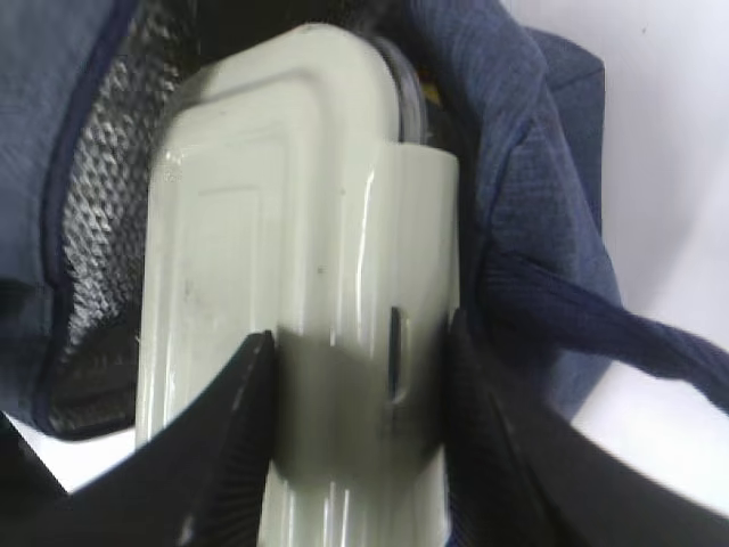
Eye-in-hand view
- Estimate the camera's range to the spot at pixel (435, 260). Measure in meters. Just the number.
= 0.104
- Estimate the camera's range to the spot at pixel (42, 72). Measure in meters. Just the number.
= 0.142
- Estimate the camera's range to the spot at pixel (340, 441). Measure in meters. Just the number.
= 0.100
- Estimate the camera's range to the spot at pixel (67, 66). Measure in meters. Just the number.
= 0.142
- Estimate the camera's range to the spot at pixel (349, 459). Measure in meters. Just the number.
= 0.100
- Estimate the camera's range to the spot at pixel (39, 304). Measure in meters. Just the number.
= 0.198
